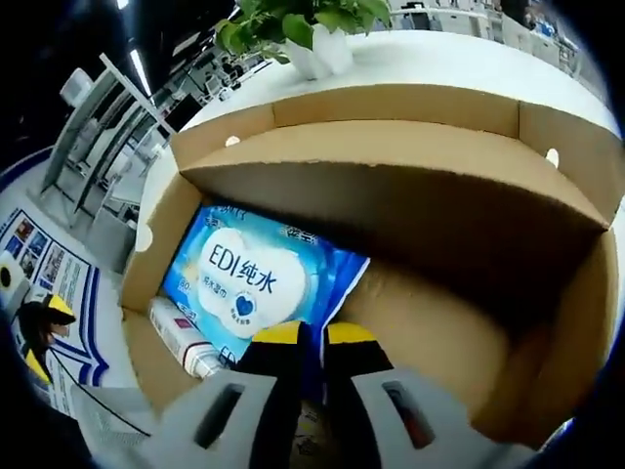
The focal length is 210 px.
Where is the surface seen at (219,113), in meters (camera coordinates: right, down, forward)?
(-0.361, -0.447, 0.635)

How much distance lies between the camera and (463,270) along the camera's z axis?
88mm

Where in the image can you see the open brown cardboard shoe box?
[391, 147]

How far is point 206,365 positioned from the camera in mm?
111

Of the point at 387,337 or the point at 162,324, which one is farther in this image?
the point at 162,324

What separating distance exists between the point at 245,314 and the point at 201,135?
0.595 ft

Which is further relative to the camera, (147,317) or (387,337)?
(147,317)

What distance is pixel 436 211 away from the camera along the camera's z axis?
0.216ft

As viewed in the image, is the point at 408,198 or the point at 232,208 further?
the point at 232,208

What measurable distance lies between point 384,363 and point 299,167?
85 millimetres

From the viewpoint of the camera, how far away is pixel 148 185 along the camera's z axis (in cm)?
72.5

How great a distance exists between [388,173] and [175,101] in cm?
644.1

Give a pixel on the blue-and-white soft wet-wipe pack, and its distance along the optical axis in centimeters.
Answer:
(249, 278), 14.0 centimeters

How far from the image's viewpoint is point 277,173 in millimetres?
96

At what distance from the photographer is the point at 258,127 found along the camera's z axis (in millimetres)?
234

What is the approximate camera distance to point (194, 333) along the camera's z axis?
0.134 metres

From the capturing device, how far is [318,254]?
0.128 meters

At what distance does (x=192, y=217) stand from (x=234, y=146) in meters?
0.084

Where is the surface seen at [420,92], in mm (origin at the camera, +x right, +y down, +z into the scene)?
(99, -129, 141)
